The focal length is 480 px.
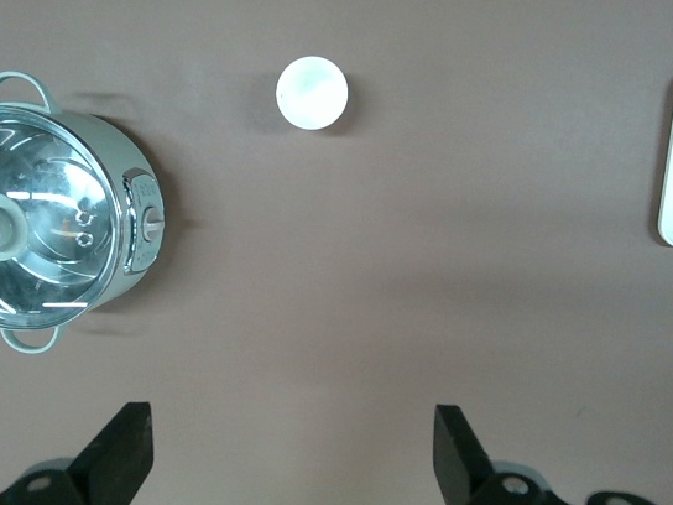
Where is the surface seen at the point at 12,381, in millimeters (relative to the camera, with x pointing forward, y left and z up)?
(683, 473, -189)

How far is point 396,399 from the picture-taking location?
67.7 cm

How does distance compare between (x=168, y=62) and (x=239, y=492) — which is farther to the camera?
(x=239, y=492)

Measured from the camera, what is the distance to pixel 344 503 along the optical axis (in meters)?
0.71

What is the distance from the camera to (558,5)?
22.59 inches

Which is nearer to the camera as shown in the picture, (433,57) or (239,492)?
(433,57)

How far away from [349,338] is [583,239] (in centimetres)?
33.3

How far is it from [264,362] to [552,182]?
17.75 inches

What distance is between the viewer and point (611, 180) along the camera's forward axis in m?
0.61

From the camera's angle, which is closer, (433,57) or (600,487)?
(433,57)

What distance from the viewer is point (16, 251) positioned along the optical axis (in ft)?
1.57

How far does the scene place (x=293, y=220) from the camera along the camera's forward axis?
630mm

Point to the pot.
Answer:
(32,222)

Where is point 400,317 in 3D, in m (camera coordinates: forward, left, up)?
(0.653, -0.086, -0.088)

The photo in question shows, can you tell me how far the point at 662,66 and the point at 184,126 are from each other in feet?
1.95

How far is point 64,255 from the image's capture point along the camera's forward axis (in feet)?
1.88

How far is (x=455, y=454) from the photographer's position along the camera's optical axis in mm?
125

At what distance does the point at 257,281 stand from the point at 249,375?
0.14 meters
